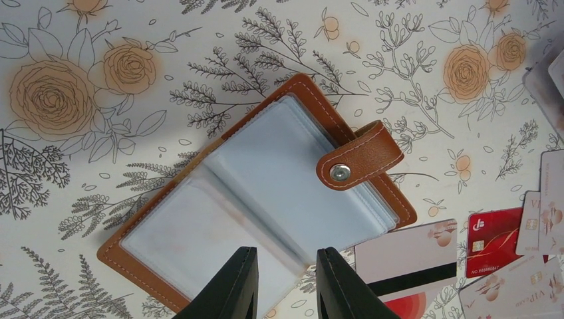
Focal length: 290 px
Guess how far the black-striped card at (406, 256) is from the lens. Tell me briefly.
It's 214 millimetres away.
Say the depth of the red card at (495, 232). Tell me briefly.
231 millimetres from the camera.
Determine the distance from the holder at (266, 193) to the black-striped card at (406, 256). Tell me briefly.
Just about 126 millimetres.
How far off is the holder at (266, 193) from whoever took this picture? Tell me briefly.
161 millimetres.
